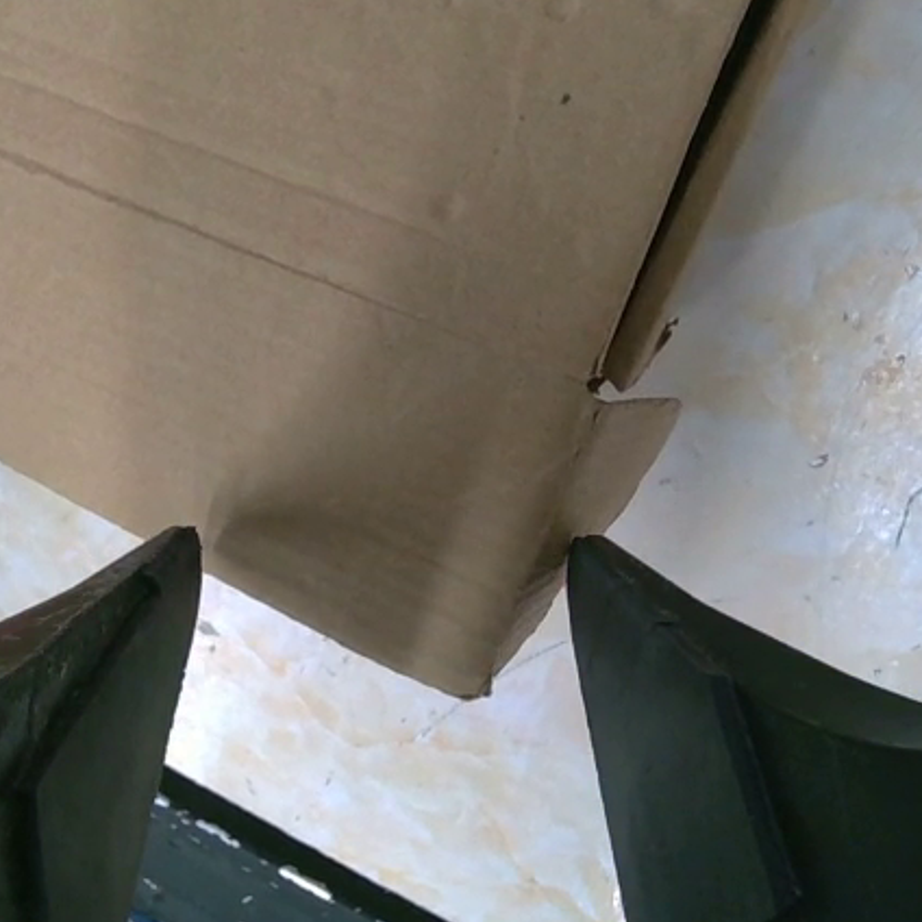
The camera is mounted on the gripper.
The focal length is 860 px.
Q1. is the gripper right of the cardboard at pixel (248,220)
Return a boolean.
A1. True

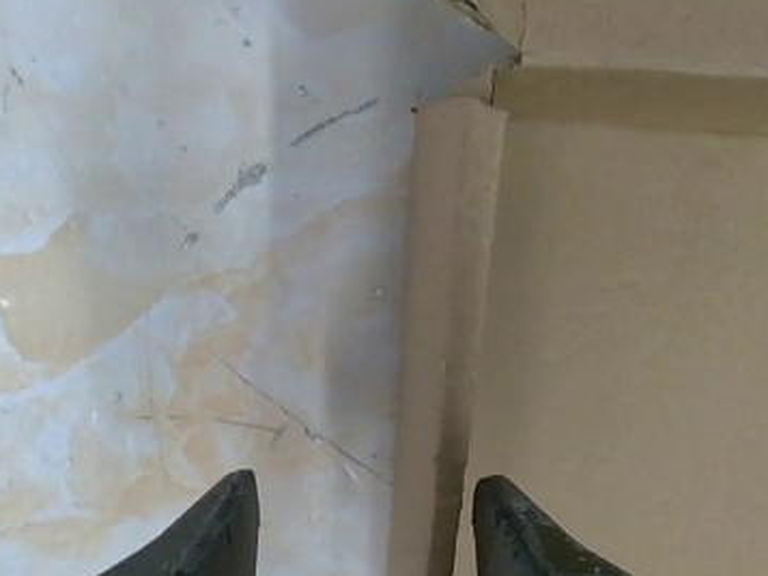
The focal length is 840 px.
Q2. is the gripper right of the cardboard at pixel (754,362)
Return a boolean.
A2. False

